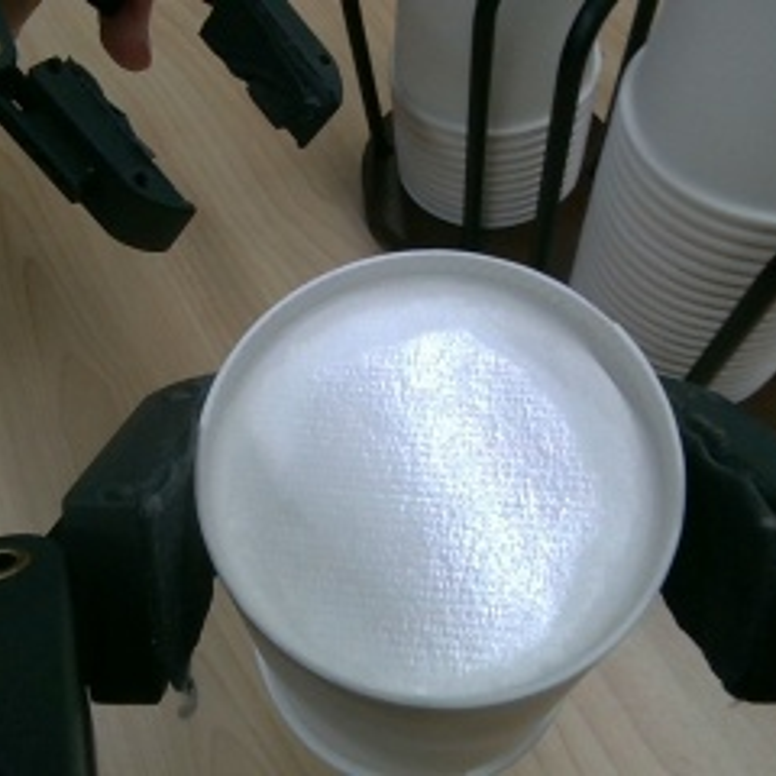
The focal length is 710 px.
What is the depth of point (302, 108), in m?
0.187
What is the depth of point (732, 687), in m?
0.075
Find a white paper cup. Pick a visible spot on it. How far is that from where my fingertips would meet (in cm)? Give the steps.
Where the fingertips would meet: at (425, 428), depth ≈ 11.2 cm
White paper cup: at (441, 496), depth ≈ 8.0 cm
Forward = object depth - fingertip depth = 8.0 - 11.2 = -3.2 cm
Right of the fingertips ≈ -0.1 cm
Down from the fingertips ≈ 0.6 cm
Total distance = √(forward² + right² + down²) = √((-3.2)² + (-0.1)² + 0.6²) = 3.3 cm
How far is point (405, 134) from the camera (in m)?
0.263
